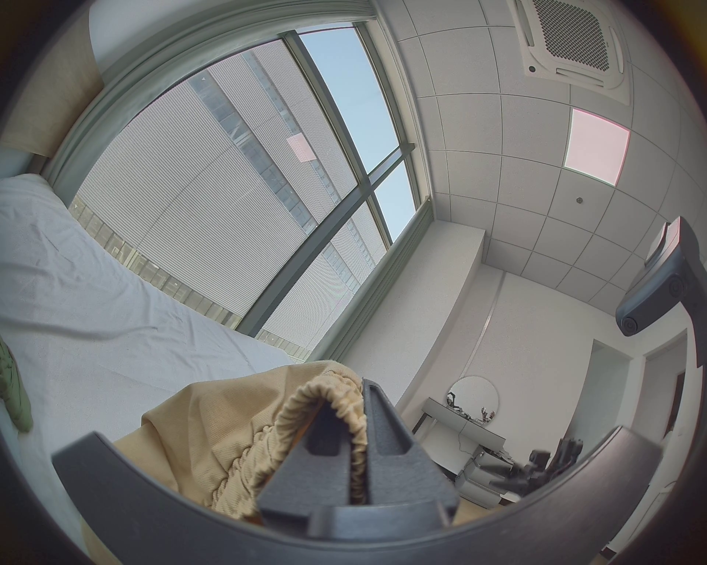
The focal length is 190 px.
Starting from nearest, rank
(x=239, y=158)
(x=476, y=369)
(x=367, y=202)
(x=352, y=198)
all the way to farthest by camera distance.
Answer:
(x=239, y=158) → (x=352, y=198) → (x=367, y=202) → (x=476, y=369)

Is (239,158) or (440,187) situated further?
(440,187)

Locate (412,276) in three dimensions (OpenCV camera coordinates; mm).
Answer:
(740, -87, 2310)

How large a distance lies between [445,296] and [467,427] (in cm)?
146.1

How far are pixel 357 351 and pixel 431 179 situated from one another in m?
2.288

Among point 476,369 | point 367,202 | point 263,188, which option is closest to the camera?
point 263,188

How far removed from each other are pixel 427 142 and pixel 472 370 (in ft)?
9.212

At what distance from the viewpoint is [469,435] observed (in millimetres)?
1453

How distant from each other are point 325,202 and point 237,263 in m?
0.861

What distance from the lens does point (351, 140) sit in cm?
137.5

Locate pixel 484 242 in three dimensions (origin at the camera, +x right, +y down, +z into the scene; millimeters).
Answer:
(1876, -589, 2364)

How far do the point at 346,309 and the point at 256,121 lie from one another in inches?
68.39

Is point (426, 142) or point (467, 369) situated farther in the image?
point (467, 369)

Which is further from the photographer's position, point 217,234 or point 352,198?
point 352,198

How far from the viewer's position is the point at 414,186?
2.362 m

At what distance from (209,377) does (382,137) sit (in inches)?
92.66

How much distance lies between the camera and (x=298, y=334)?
1.684 metres

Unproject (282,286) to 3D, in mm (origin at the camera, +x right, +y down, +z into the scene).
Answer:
(-513, 21, 1351)

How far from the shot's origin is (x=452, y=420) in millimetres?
1600

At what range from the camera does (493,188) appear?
166.2 centimetres

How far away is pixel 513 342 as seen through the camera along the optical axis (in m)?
1.998

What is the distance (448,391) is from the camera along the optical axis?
2048 mm

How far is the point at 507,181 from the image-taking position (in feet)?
4.833
